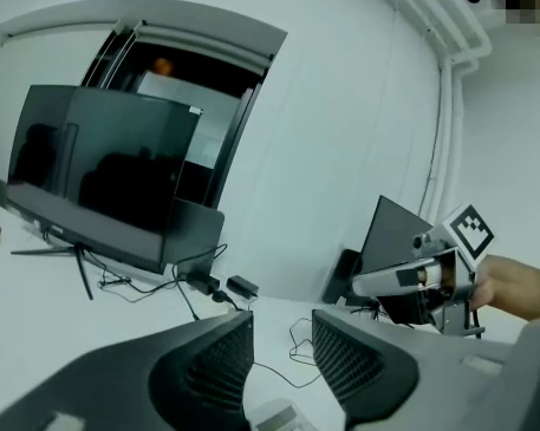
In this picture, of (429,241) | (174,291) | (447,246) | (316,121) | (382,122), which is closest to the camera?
(447,246)

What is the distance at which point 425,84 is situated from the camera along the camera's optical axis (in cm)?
81.0

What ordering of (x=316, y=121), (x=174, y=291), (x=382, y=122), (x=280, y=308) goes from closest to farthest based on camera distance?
(x=174, y=291), (x=280, y=308), (x=316, y=121), (x=382, y=122)

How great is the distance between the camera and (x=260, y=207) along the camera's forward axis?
0.647 m

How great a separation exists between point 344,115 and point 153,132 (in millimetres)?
719

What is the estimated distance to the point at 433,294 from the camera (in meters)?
0.158

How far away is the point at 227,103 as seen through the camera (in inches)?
30.97

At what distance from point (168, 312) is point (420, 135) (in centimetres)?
143.7

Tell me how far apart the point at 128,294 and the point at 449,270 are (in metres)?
0.622

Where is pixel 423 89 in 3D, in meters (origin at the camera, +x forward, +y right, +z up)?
(0.806, 0.990, 0.871)

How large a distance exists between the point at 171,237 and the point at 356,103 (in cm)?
91.4

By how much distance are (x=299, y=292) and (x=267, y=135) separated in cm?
65.0

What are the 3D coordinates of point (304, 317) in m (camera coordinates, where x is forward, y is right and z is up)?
(0.538, 0.111, -0.343)

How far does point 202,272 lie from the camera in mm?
518

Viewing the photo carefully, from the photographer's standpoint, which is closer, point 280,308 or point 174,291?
point 174,291

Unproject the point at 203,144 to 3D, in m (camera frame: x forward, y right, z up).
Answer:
(0.794, -0.310, 0.332)

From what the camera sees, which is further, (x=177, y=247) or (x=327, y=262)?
(x=327, y=262)

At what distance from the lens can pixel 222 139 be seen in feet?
2.568

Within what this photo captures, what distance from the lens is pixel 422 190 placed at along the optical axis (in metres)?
0.873

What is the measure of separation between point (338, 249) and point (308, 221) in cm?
20.6

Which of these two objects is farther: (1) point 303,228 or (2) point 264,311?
(1) point 303,228

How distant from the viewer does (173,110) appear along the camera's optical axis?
329 millimetres

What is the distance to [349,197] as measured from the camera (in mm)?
742
